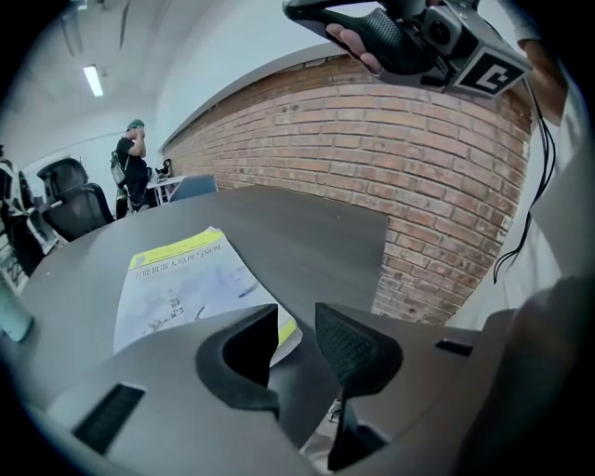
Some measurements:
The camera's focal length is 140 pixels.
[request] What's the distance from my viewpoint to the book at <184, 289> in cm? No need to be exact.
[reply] 15 centimetres
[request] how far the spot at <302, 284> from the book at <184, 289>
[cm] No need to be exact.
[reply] 16 centimetres
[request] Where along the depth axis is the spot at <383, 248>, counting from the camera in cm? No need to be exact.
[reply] 31 centimetres
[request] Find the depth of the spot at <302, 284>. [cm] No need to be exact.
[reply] 20 centimetres
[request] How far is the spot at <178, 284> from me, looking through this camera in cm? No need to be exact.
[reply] 16 centimetres
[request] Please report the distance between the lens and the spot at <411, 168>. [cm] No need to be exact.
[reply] 44 centimetres
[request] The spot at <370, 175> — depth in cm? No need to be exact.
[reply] 54 centimetres
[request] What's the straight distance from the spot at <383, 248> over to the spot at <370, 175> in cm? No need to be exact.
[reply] 39 centimetres
